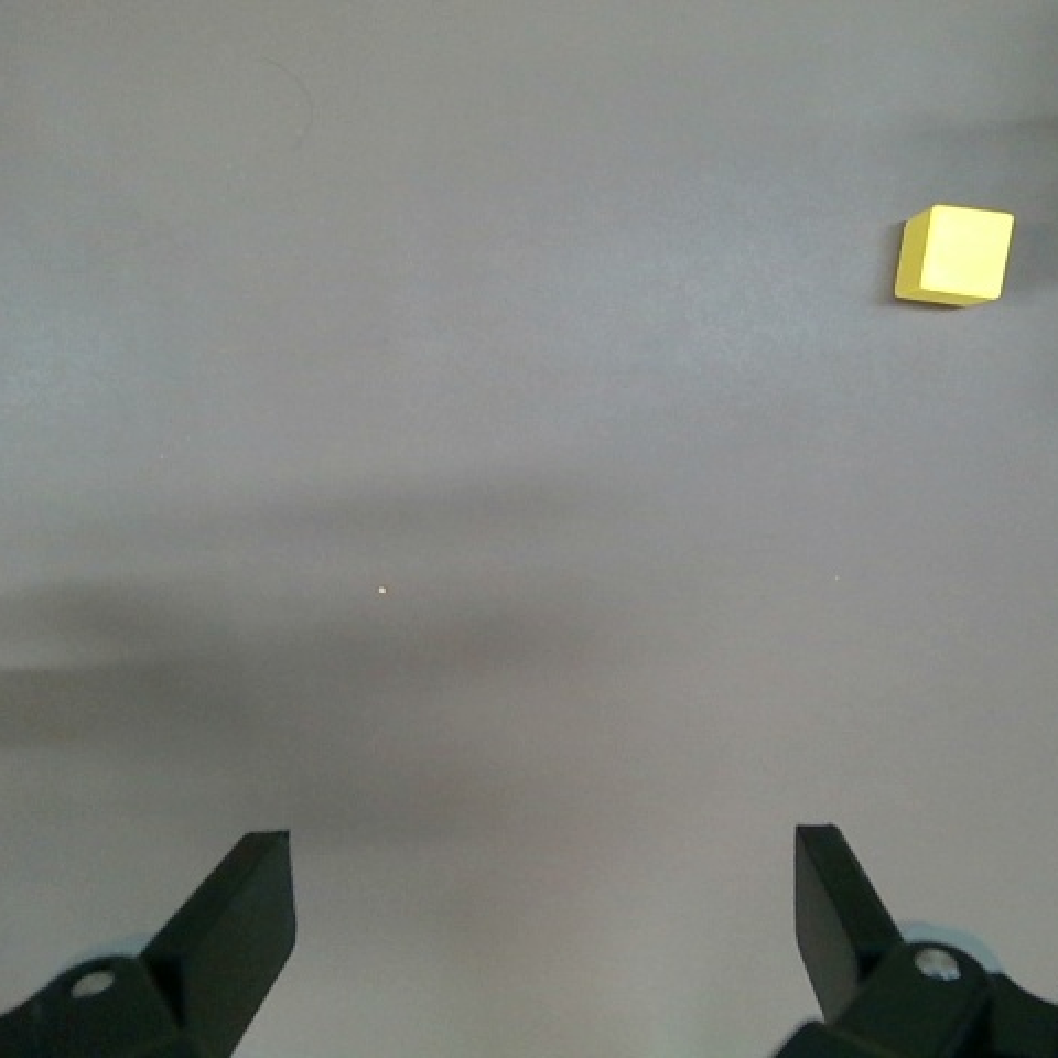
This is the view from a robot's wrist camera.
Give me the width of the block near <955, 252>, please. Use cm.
6.4
